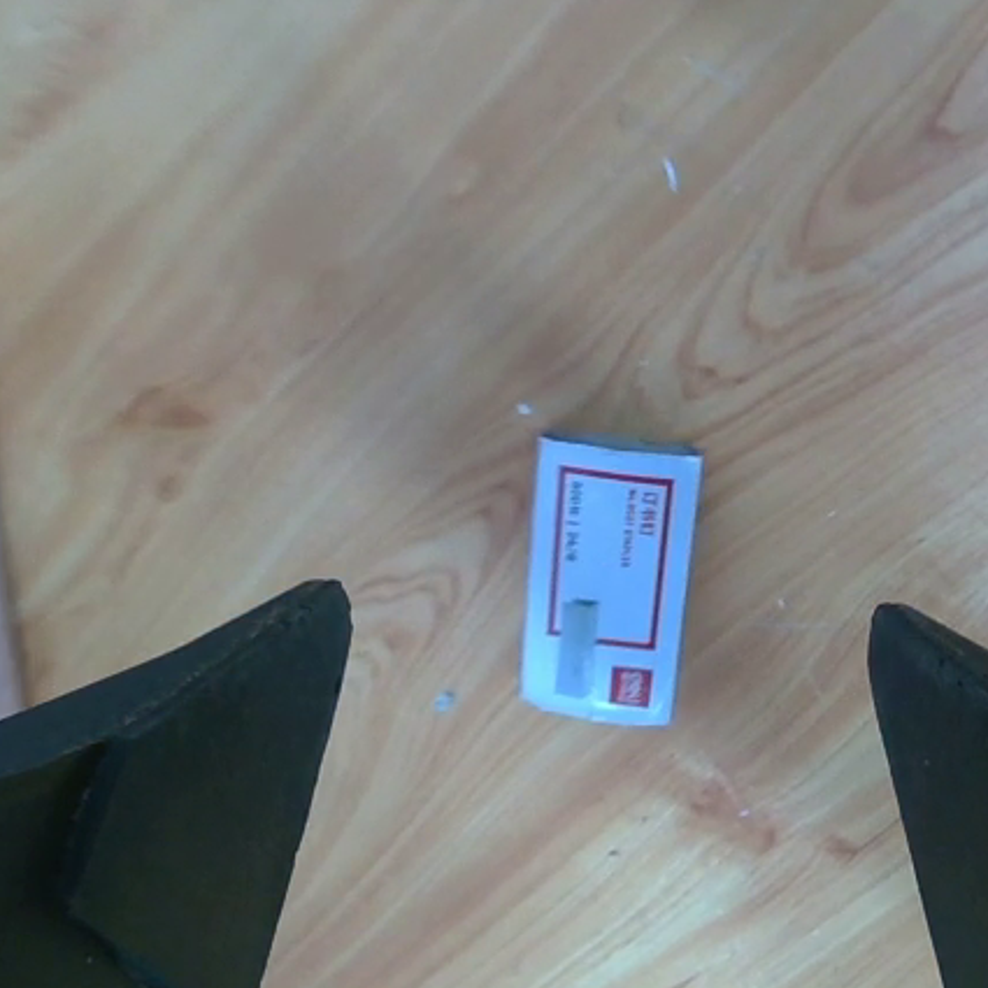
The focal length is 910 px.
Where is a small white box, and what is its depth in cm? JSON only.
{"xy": [617, 498], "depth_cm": 20.9}
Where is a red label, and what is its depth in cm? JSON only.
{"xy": [631, 679], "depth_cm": 22.1}
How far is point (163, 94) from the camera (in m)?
0.219
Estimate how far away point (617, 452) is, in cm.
20.7
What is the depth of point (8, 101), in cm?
22.6
